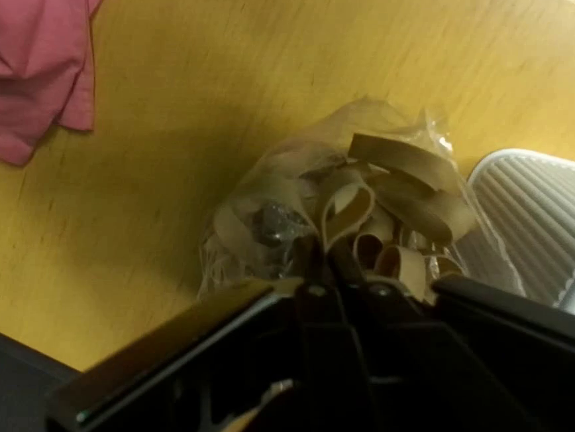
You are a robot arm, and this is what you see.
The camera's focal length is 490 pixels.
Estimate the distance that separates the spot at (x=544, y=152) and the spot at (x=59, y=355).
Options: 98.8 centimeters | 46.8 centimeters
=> 46.8 centimeters
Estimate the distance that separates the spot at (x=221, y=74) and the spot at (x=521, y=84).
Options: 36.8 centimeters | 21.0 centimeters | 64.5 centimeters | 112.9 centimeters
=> 21.0 centimeters
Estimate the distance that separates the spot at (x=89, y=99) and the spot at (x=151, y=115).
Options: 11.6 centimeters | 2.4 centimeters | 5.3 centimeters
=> 5.3 centimeters
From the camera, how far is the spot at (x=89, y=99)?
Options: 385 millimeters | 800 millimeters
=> 385 millimeters
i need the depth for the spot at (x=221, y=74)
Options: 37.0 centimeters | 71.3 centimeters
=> 37.0 centimeters
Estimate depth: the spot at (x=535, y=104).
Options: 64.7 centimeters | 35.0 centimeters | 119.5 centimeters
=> 35.0 centimeters
